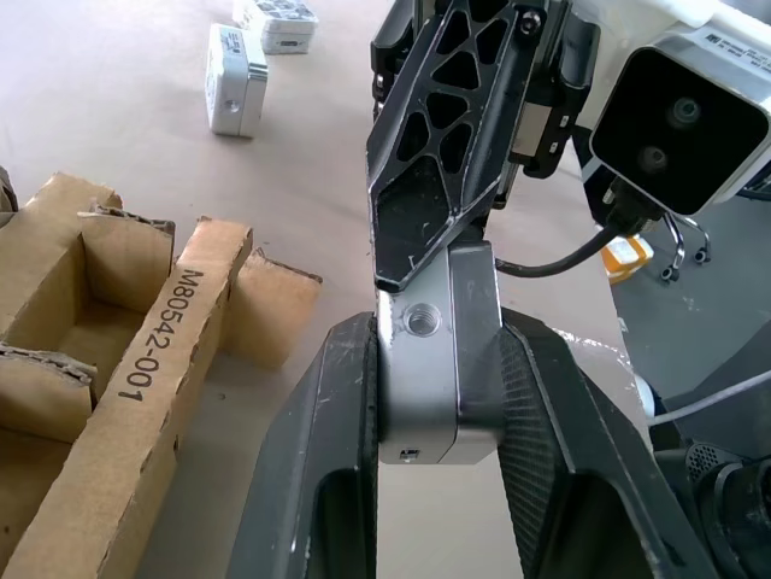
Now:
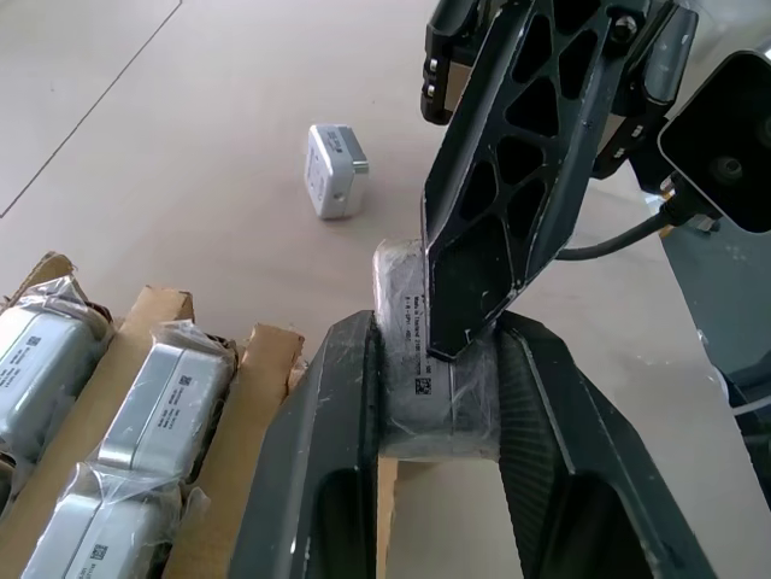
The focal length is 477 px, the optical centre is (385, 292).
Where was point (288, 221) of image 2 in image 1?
[174, 129]
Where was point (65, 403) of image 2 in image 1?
out of view
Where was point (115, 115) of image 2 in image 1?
out of view
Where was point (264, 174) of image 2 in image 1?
[161, 81]
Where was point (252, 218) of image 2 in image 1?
[131, 118]
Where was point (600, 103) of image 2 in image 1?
on the gripper
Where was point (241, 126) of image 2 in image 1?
[149, 34]
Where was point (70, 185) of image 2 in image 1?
out of view
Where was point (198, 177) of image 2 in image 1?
[78, 68]
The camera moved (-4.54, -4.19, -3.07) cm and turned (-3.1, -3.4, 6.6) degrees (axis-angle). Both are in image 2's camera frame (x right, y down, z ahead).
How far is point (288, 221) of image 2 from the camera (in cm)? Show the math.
Same point in image 1: (174, 129)
Lens distortion: small
With the camera's turn undone = (174, 129) rotated by (3.1, 3.4, -6.6) degrees = (185, 128)
Parallax in x = 185 - 288 = -103 px
Pixels from centre = 185 - 385 = -200 px
Depth = (focal length × move right - pixels from centre × move ahead) / parallax = (477 × (-4.54) - (-200) × (-3.07)) / (-103) = (-2165.58 - 614) / (-103) = -2779.58 / (-103) = 27.0 cm
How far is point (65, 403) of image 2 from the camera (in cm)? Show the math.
Same point in image 1: out of view, so can't triangulate
Estimated depth ≈ 14.3 cm
